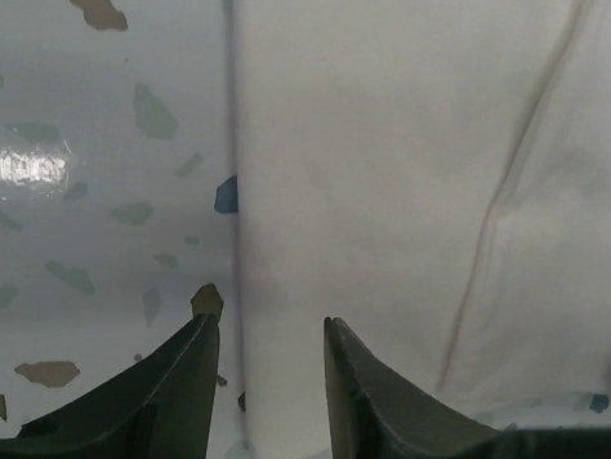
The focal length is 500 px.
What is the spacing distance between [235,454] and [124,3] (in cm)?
18.1

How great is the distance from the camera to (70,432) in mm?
67

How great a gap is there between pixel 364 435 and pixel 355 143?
12.9 cm

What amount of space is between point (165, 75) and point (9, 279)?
0.085 metres

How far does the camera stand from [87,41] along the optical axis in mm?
148

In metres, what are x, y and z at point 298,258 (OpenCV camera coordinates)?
(-0.003, 0.011, 0.193)

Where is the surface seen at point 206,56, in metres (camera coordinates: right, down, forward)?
(-0.031, -0.054, 0.159)

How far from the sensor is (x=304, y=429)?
0.726 ft

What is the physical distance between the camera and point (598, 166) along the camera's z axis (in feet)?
0.720

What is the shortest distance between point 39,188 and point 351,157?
0.106 m

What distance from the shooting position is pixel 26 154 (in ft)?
0.503

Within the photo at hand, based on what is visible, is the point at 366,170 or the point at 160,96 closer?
the point at 160,96

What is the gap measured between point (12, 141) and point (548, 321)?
238 mm

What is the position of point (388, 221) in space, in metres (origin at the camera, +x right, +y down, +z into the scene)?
(0.033, -0.003, 0.198)

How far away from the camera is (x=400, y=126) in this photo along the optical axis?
0.186 m

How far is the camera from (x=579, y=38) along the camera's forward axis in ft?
0.638

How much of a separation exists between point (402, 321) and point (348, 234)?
5.1 centimetres

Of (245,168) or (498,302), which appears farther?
(498,302)

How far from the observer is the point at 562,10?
0.619 feet

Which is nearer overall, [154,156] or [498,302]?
[154,156]

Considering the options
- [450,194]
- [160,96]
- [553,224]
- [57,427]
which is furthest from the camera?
[553,224]

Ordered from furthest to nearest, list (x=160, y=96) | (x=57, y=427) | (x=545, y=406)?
(x=545, y=406) → (x=160, y=96) → (x=57, y=427)

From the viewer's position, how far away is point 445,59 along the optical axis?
0.182m
